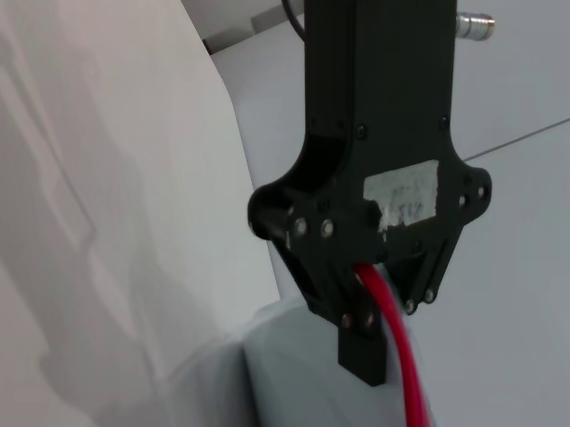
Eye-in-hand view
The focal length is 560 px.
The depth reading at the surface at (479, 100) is 651 millimeters.
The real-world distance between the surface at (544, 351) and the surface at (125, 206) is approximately 404 millimeters.
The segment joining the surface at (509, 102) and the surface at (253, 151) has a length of 324 millimeters.
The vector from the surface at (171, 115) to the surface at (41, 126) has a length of 225 millimeters.
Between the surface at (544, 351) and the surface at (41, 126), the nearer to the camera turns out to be the surface at (41, 126).
